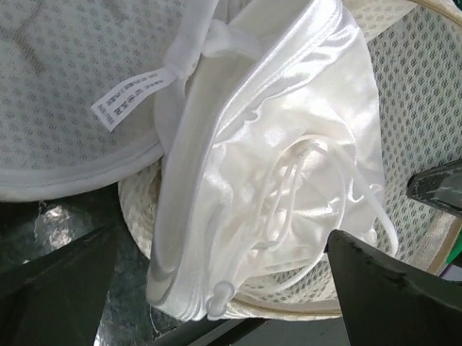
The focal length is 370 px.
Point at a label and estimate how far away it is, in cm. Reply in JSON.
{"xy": [128, 94], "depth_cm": 15.0}
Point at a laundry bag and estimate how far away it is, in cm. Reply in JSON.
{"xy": [233, 248], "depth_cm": 15.6}
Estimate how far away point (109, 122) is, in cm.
15.0
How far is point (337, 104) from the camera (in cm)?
17.0
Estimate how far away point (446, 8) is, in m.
0.146
